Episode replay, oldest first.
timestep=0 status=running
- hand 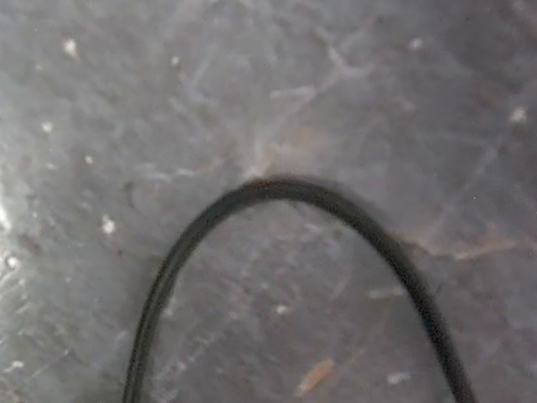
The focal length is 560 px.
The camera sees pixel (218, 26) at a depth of 72 millimetres.
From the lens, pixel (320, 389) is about 89 millimetres away.
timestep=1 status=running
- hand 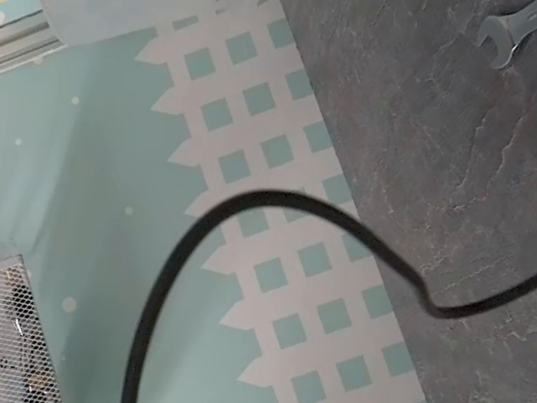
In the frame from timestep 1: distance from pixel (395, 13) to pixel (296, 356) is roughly 350 millimetres
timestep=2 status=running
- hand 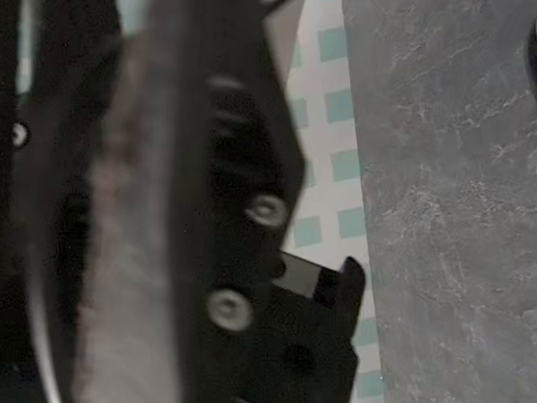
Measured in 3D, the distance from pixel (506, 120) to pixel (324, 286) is 281 millimetres.
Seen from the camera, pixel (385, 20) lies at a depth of 504 millimetres.
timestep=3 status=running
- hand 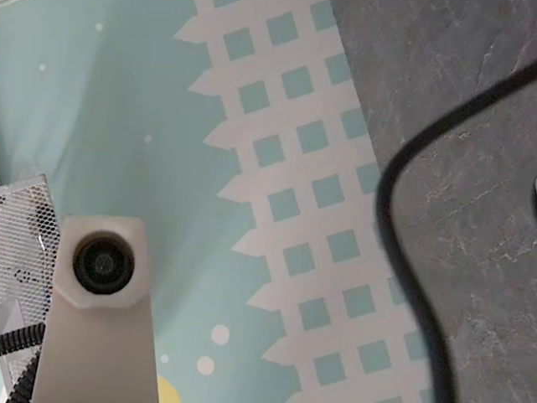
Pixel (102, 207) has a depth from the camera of 654 millimetres.
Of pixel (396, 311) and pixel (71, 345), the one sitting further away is pixel (396, 311).
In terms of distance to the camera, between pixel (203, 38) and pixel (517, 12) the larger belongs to pixel (203, 38).
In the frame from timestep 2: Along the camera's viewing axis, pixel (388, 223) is 551 millimetres out.
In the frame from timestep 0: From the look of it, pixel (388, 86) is 78 millimetres from the camera.
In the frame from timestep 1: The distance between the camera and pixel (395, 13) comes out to 428 millimetres.
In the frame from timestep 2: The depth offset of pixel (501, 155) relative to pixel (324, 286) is 256 millimetres.
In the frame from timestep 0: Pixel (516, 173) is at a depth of 85 millimetres.
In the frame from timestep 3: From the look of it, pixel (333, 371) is 673 millimetres from the camera.
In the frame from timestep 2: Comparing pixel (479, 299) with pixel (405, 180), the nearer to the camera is pixel (479, 299).
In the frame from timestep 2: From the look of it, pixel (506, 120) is 384 millimetres from the camera.
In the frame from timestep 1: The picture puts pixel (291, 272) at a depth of 655 millimetres.
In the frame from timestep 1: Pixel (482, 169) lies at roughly 388 millimetres from the camera.
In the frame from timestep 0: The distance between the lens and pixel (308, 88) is 76 millimetres.
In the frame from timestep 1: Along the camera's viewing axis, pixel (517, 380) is 418 millimetres out.
